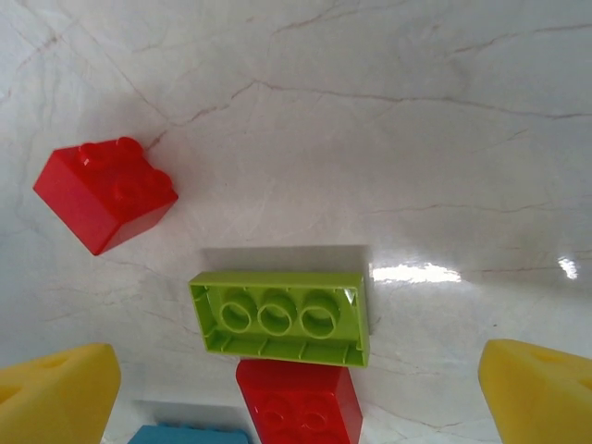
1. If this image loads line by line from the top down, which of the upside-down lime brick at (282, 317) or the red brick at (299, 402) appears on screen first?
the upside-down lime brick
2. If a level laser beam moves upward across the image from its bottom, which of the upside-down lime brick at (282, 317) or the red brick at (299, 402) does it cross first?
the red brick
